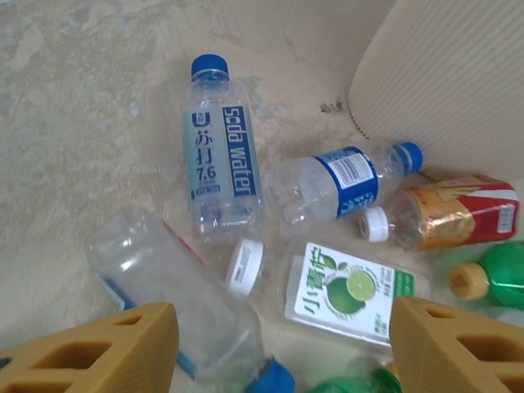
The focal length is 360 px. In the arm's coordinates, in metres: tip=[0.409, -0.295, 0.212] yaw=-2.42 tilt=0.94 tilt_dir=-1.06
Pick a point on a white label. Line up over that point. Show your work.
White label: pixel (346, 295)
Where the gripper would land: (216, 338)
Error right in the image ≈ 0.092 m
Error up in the image ≈ 0.031 m
Image right, in the arm's axes = (cos(yaw), sin(yaw)) = (cos(-2.42), sin(-2.42)) = (-0.751, -0.661)
Image up, in the arm's axes = (-sin(yaw), cos(yaw)) = (0.661, -0.751)
Move = error right × image right + error up × image up = 0.092 × (-0.751, -0.661) + 0.031 × (0.661, -0.751) = (-0.049, -0.084) m
Goal = tip + move = (0.409, -0.295) + (-0.049, -0.084) = (0.360, -0.379) m
Distance to move = √((-0.049)² + (-0.084)²) = 0.097 m
Lined up already (within 0.02 m)? 0.097 ≥ 0.02, so no
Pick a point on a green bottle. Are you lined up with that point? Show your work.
Green bottle: pixel (522, 275)
Where the gripper would land: (216, 338)
Error right in the image ≈ 0.248 m
Error up in the image ≈ 0.051 m
Image right, in the arm's axes = (cos(yaw), sin(yaw)) = (cos(-2.42), sin(-2.42)) = (-0.751, -0.661)
Image up, in the arm's axes = (-sin(yaw), cos(yaw)) = (0.661, -0.751)
Move = error right × image right + error up × image up = 0.248 × (-0.751, -0.661) + 0.051 × (0.661, -0.751) = (-0.153, -0.202) m
Goal = tip + move = (0.409, -0.295) + (-0.153, -0.202) = (0.256, -0.497) m
Distance to move = √((-0.153)² + (-0.202)²) = 0.253 m
Lined up (within 0.02 m)? 0.253 ≥ 0.02, so no
